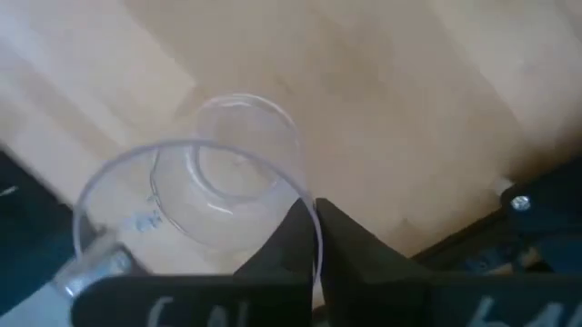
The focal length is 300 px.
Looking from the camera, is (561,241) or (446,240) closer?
(561,241)

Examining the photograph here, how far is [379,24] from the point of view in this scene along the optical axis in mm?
190

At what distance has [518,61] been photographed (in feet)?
0.600

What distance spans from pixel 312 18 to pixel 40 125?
27.0cm

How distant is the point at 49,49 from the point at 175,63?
11.5 centimetres

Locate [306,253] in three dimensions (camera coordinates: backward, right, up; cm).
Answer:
(-6.5, 0.4, -2.0)

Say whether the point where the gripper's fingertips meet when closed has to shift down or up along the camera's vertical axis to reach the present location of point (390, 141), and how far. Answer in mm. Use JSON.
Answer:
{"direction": "up", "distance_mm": 35}

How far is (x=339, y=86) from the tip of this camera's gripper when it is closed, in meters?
0.127

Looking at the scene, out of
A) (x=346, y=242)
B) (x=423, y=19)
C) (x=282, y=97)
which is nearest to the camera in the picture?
(x=346, y=242)

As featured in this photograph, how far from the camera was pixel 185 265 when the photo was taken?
0.966 feet

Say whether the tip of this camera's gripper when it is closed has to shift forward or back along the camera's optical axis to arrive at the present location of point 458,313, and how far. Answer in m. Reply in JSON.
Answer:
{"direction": "back", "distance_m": 0.074}

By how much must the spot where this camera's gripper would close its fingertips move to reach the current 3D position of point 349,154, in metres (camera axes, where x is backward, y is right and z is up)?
(-0.119, 0.036, 0.025)

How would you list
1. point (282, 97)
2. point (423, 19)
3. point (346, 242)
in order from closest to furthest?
point (346, 242) → point (423, 19) → point (282, 97)

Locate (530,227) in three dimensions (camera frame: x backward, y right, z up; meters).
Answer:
(-0.200, 0.166, -0.044)

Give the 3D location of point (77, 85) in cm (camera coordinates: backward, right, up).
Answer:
(-25.1, -18.2, 6.7)

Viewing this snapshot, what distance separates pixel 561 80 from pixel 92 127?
36.0cm

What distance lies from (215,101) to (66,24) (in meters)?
0.133

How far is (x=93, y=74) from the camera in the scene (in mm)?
244

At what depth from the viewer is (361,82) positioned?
0.206 m

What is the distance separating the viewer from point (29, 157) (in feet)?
0.961

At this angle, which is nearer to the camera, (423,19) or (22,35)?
(423,19)

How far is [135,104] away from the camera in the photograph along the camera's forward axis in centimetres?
24.7

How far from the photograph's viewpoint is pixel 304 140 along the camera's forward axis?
0.759ft

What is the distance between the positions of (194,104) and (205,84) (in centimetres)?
2.0

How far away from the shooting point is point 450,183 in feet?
0.726

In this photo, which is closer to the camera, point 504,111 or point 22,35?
point 504,111

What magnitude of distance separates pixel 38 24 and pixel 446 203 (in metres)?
0.357
